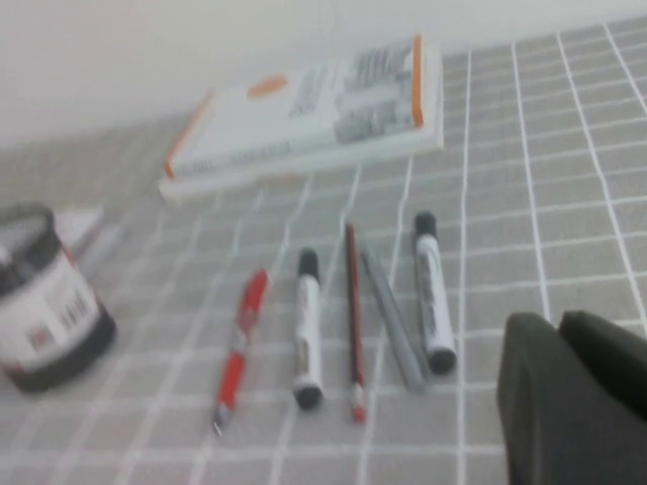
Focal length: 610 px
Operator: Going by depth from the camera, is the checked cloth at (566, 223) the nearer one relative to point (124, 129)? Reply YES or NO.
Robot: YES.
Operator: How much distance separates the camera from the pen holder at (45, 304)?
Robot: 41.7 centimetres.
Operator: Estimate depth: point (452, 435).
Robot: 30.4 centimetres.
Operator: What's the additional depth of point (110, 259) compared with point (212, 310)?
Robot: 11.8 centimetres.
